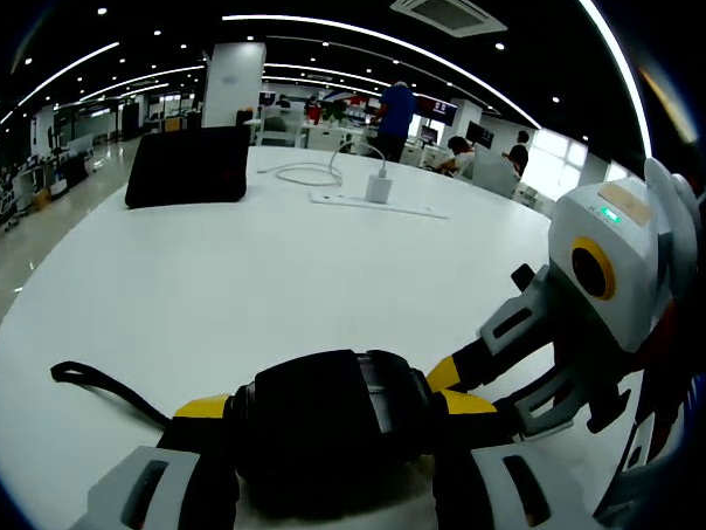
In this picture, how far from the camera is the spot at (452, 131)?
5.43 m.
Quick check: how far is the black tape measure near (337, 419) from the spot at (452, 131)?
6.92 m.
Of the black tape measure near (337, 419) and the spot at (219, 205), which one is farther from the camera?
The spot at (219, 205).
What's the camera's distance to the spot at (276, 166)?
0.60 m.
